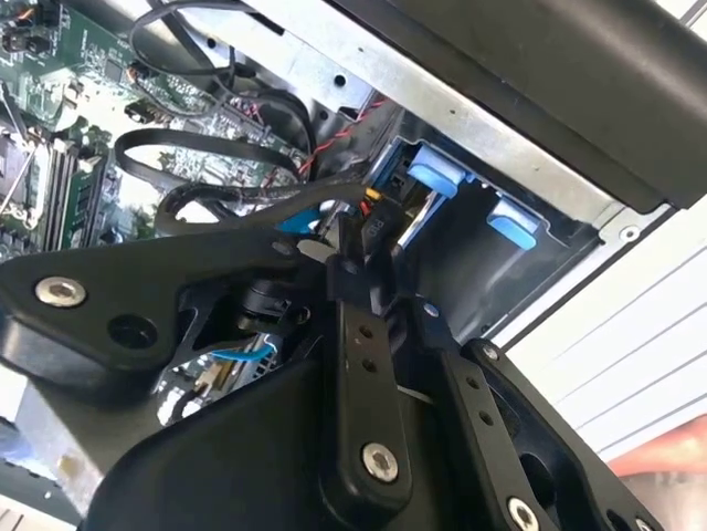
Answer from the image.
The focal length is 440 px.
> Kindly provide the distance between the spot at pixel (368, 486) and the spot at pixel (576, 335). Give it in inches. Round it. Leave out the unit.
13
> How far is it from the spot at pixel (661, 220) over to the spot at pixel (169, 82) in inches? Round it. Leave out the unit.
11
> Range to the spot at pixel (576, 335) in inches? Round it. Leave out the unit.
14
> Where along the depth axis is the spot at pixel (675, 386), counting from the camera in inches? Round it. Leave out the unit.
14
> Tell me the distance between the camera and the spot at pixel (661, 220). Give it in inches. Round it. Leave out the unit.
5
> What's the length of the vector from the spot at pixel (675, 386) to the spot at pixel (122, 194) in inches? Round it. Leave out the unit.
18
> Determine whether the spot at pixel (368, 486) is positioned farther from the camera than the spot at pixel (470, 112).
no
